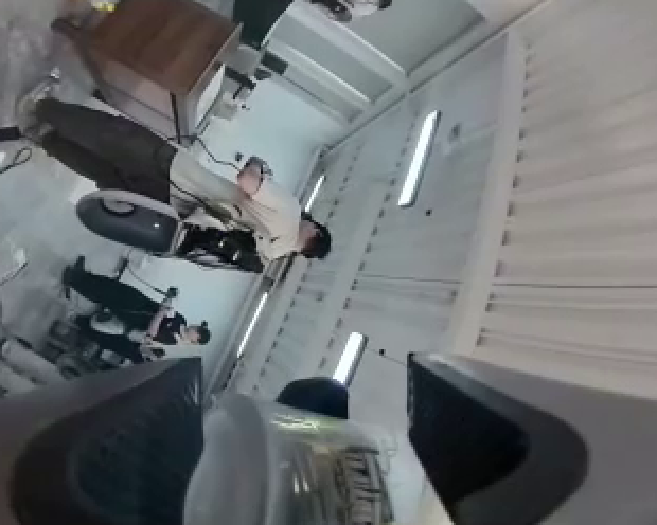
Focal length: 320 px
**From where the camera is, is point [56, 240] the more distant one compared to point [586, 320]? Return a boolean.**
true

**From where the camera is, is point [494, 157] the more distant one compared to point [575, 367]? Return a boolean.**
true

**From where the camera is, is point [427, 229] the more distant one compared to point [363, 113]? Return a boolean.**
false

